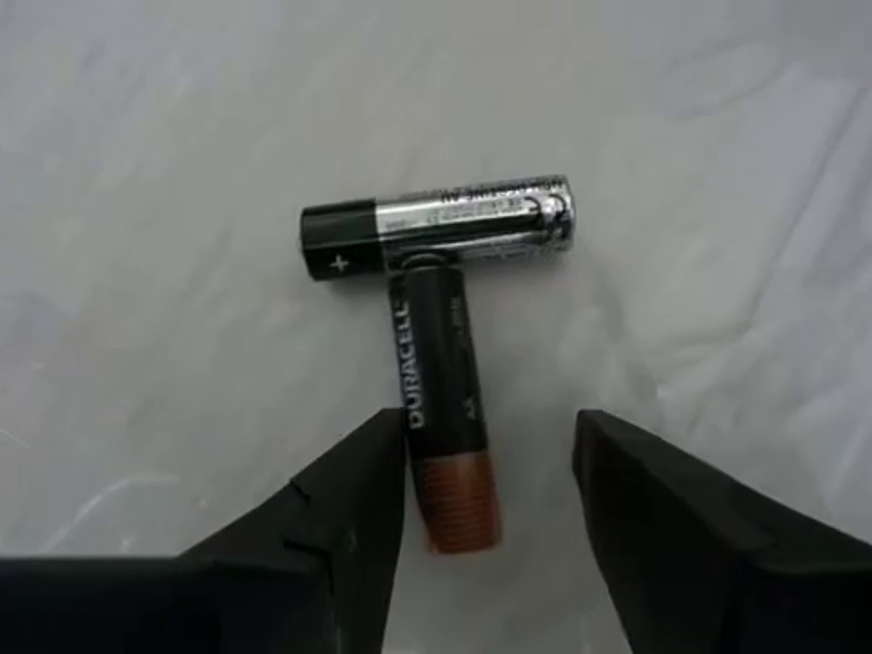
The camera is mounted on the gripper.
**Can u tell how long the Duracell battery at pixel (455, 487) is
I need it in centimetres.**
4.9 centimetres

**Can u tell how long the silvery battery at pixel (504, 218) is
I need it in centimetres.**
4.8 centimetres

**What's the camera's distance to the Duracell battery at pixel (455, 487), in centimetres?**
9.9 centimetres

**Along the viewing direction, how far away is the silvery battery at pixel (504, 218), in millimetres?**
104 millimetres

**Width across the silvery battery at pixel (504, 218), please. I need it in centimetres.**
1.2 centimetres

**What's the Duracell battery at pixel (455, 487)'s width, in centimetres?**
1.3 centimetres

